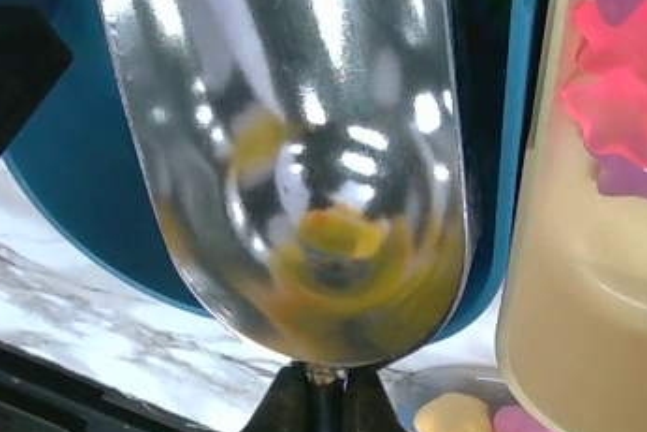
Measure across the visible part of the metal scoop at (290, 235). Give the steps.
Actual size ≈ 5.2 cm
Opposite edges: (168, 249), (468, 217)
Size in pixels = √((468 − 168)² + (249 − 217)²) = 302 px
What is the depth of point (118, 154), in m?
0.167
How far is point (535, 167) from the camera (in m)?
0.107
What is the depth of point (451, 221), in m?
0.114
